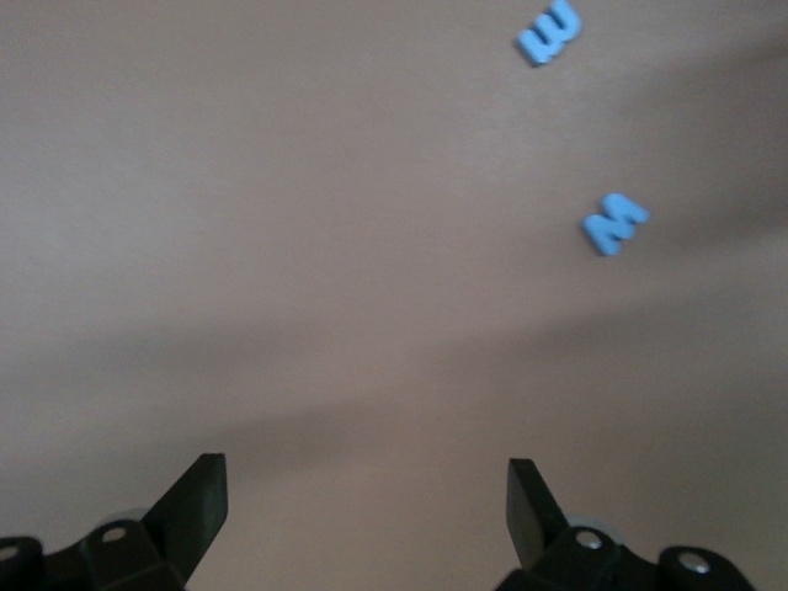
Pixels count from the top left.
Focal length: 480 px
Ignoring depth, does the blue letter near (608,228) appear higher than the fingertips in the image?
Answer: Yes.
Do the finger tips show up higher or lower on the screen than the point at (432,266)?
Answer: Lower.
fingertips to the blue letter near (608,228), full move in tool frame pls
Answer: 15.7 cm right; 9.8 cm up; 17.6 cm forward.
